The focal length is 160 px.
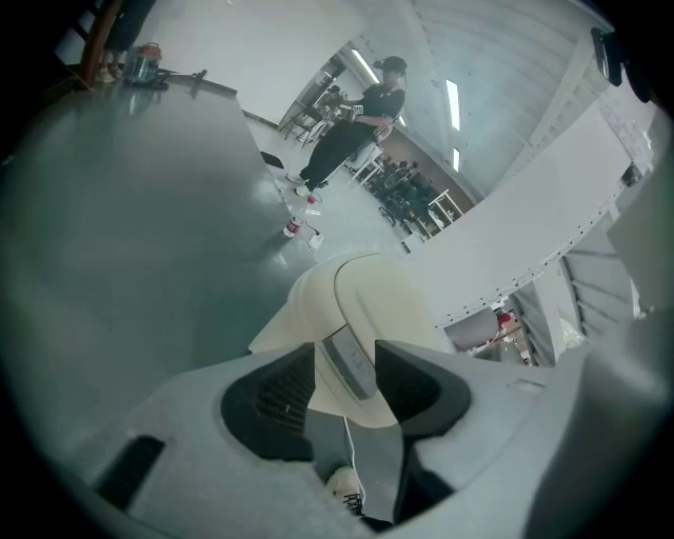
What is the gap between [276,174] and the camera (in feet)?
3.914

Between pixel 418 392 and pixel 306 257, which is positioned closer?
pixel 418 392

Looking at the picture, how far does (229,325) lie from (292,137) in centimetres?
401.8

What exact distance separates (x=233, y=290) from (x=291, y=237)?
1.266 ft

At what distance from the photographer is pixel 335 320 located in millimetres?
148

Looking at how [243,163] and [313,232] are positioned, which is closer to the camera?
[243,163]

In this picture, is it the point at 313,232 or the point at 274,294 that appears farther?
the point at 313,232

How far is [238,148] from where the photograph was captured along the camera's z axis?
86.1 cm

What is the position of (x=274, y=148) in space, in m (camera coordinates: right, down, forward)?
(-1.016, -1.841, 2.043)

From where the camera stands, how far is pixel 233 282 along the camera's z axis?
45.9 cm

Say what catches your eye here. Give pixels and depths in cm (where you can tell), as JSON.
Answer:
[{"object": "bin", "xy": [363, 305]}, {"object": "bottle", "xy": [292, 226], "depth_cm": 69.8}]

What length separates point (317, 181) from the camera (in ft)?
5.622

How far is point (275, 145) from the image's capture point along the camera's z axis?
2.150 meters

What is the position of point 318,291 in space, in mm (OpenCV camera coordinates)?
(-21, 24, 155)

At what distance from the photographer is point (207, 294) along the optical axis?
38.8 centimetres

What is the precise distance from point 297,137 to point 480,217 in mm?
4030

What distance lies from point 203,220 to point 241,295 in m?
0.332

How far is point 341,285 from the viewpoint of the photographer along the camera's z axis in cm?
16.2
